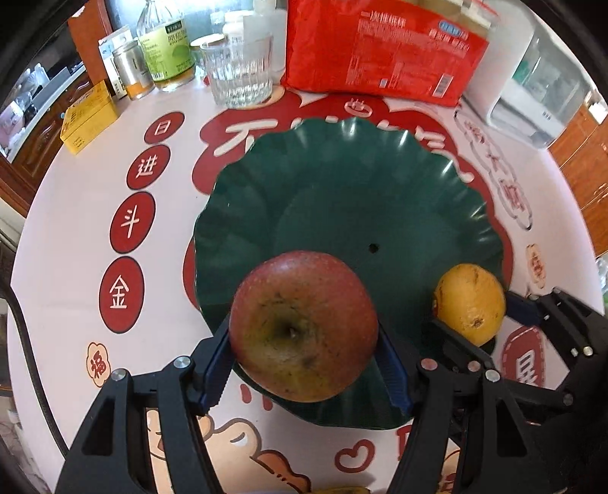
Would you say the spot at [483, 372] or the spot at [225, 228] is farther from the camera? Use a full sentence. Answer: Of the spot at [483, 372] and the spot at [225, 228], the more remote from the camera is the spot at [225, 228].
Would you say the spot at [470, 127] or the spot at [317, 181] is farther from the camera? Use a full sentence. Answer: Of the spot at [470, 127] and the spot at [317, 181], the more remote from the camera is the spot at [470, 127].
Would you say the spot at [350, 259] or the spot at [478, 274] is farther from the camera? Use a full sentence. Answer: Of the spot at [350, 259] and the spot at [478, 274], the more remote from the camera is the spot at [350, 259].
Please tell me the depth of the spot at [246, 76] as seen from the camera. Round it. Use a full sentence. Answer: The camera is separated from the spot at [246, 76] by 8 inches.
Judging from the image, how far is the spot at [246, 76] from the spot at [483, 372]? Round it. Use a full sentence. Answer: Measured in 3D, the distance from the spot at [246, 76] to the spot at [483, 372] is 12 inches.
